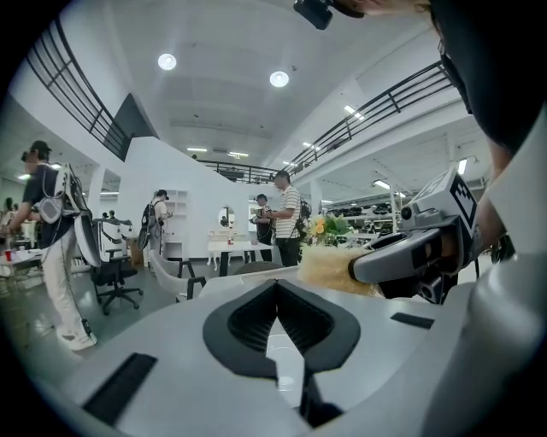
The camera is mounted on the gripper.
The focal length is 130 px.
What's the range from the camera to the spot at (209, 275)? Give it in cm. Answer: 237cm.
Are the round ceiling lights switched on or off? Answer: Switched on
What depth would a depth sensor at the camera report for the spot at (335, 269)? Give it in cm. Answer: 12cm.
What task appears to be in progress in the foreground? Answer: A fluffy, beige item appears to be being handled with a gripper device.
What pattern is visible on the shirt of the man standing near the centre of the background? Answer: Horizontal stripes
how far is the spot at (209, 275) from the spot at (335, 269) in real life
Give it in cm. Answer: 289cm.
I'd like the distance from the camera to the spot at (244, 128). Give it in cm. Answer: 506cm.
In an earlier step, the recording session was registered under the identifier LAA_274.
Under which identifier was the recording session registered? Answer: LAA_274
